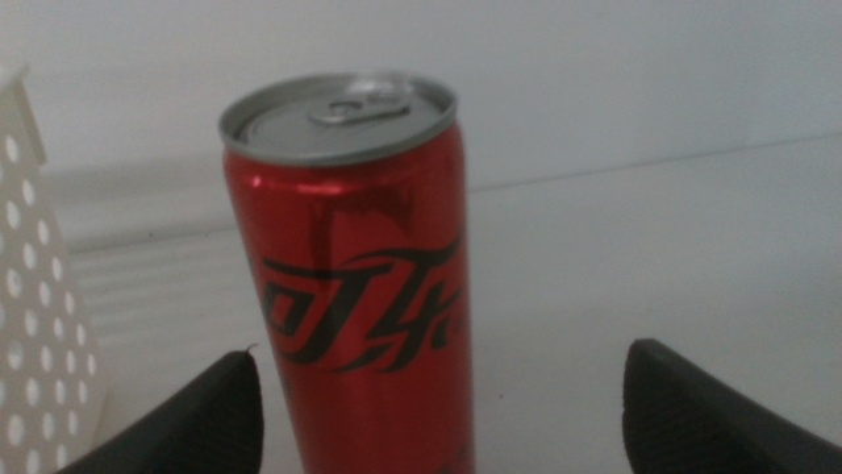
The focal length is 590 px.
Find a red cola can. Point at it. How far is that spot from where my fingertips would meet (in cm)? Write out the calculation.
Where the fingertips would meet: at (446, 383), depth ~ 11.9 cm
Red cola can: at (349, 277), depth ~ 12.8 cm
Ahead = object depth - fingertip depth = 12.8 - 11.9 = 0.9 cm
Right of the fingertips ~ -2.1 cm
Down from the fingertips ~ -2.1 cm
Straight-line distance = sqrt(ahead**2 + right**2 + down**2) = sqrt(0.9**2 + (-2.1)**2 + (-2.1)**2) = 3.1 cm
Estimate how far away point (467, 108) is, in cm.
39.0
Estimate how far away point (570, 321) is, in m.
0.300
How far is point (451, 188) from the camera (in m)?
0.142
